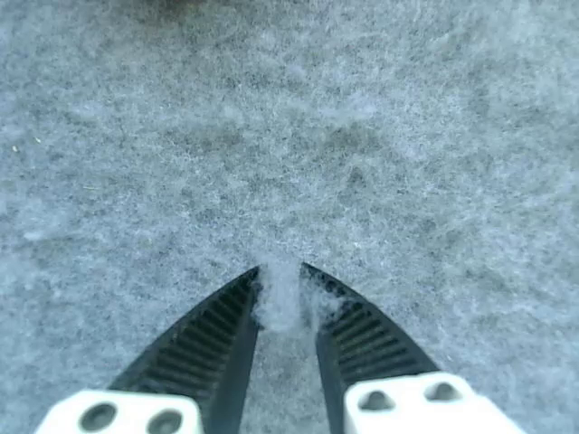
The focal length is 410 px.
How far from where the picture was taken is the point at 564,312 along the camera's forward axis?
0.13m

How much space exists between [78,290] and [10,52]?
8.9cm

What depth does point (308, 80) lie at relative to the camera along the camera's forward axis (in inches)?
5.50

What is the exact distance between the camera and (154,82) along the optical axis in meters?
0.14

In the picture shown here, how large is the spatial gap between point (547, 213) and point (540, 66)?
1.94 inches

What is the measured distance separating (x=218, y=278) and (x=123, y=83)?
0.07 m

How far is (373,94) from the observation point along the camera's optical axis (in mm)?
138

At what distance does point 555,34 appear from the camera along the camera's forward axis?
137mm

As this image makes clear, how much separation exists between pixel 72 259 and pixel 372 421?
0.369ft

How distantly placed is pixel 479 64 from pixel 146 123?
0.11 m

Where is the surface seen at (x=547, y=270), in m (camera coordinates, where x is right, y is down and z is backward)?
(0.083, 0.017, -0.132)

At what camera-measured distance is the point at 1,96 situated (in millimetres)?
144

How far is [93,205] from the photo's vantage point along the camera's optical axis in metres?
0.14

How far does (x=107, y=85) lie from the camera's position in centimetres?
14.3

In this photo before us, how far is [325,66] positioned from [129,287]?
10.0 centimetres

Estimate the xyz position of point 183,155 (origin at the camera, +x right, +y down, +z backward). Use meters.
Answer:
(-0.036, -0.021, -0.139)

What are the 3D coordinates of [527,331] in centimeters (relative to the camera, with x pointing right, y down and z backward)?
(7.6, 3.7, -13.0)

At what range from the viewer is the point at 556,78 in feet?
0.45
